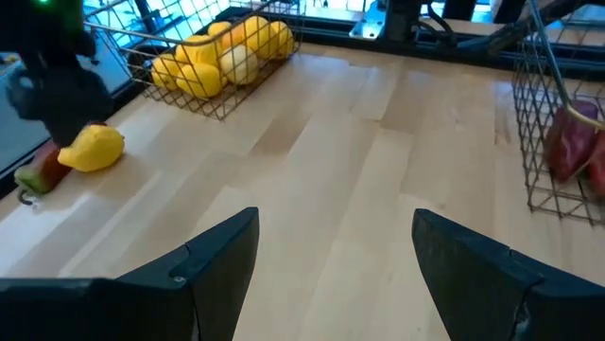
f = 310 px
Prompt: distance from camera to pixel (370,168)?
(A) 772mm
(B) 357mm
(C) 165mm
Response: (B)

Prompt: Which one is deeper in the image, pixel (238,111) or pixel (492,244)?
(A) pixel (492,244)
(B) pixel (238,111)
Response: (B)

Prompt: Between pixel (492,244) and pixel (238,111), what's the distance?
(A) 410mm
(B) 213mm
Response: (A)

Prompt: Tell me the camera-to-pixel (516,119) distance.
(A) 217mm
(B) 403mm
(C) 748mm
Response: (B)

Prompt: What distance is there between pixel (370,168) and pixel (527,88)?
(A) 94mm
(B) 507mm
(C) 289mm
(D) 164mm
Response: (C)

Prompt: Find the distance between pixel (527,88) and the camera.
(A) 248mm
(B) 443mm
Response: (B)

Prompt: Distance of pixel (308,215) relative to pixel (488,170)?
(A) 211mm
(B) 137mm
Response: (A)

